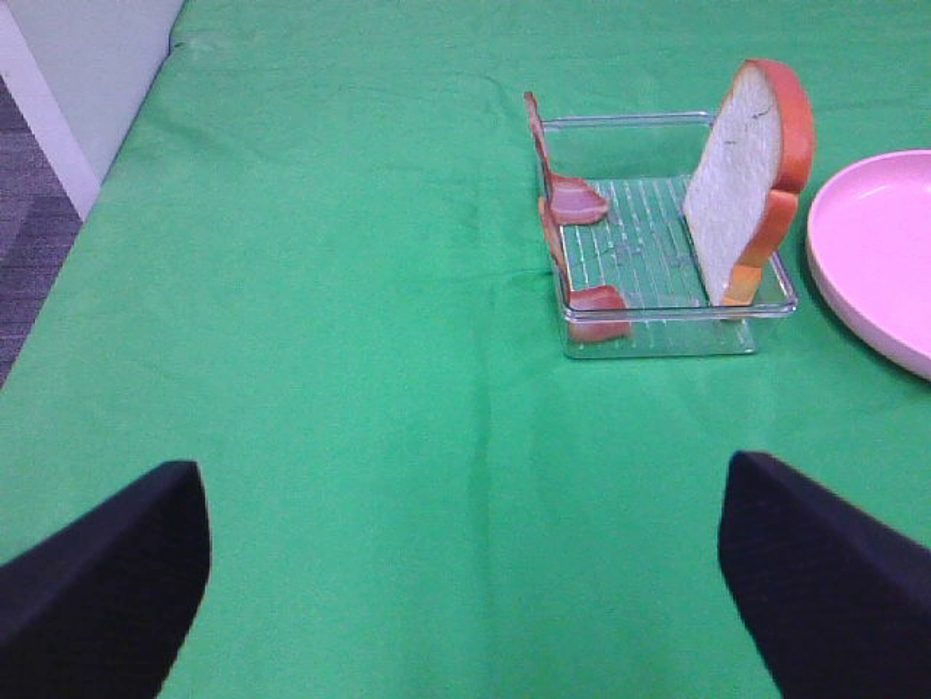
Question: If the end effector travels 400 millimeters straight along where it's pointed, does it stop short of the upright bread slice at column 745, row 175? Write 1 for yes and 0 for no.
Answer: 0

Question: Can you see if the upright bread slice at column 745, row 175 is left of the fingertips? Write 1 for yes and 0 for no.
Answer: 0

